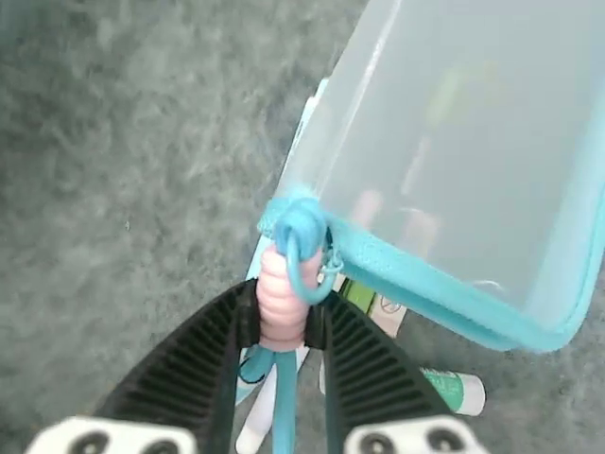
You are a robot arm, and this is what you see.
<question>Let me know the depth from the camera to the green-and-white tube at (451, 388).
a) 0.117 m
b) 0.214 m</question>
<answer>b</answer>
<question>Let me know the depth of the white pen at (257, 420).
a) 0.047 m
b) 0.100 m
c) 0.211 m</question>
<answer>c</answer>
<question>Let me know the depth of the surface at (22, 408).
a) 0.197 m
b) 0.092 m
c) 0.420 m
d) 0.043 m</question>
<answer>a</answer>
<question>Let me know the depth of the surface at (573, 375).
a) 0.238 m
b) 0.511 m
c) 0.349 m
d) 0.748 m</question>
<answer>a</answer>
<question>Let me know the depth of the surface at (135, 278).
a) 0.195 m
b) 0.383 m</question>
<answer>a</answer>
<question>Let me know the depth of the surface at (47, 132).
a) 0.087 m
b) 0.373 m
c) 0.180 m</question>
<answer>c</answer>
